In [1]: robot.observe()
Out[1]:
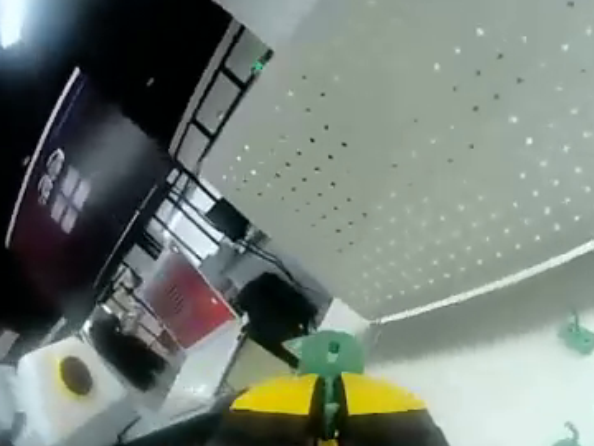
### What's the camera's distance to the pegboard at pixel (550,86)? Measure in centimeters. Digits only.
21

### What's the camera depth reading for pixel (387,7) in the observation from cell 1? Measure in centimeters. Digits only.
24

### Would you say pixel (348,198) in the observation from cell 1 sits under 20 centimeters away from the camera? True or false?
false

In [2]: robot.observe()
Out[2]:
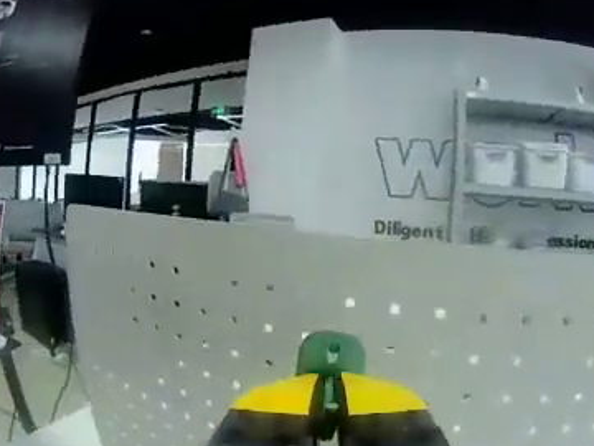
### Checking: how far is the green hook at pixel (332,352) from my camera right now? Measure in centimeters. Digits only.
12

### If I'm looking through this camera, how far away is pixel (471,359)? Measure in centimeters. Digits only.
17

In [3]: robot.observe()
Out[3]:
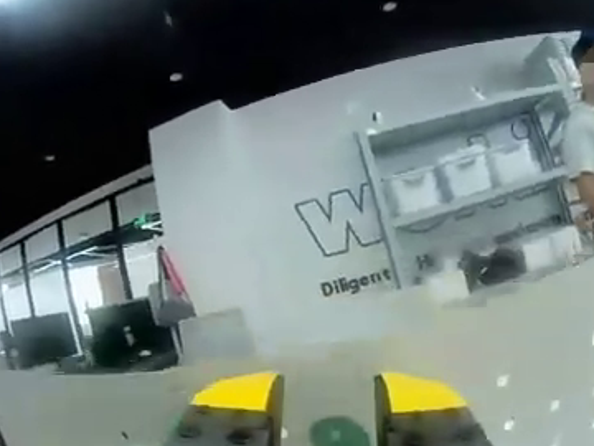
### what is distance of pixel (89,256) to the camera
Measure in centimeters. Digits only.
375

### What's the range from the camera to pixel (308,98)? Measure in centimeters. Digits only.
280

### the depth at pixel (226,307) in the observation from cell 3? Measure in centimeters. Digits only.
264

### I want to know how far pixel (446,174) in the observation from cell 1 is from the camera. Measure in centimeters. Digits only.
32

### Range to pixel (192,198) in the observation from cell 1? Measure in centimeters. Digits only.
583

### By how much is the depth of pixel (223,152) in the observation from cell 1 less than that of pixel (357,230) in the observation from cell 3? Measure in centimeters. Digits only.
219

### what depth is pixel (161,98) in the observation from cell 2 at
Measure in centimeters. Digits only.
405

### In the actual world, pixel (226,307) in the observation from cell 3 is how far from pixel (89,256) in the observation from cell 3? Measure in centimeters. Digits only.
232

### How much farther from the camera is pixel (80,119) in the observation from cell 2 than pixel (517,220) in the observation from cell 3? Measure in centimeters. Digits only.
250

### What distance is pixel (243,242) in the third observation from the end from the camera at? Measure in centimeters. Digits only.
301

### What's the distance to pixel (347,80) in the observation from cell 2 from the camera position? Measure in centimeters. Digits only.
270

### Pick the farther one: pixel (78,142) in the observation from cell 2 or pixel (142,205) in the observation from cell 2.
pixel (78,142) in the observation from cell 2

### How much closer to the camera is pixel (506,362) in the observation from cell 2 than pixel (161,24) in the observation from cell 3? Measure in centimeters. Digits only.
175

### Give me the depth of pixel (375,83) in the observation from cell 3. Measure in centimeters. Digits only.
268

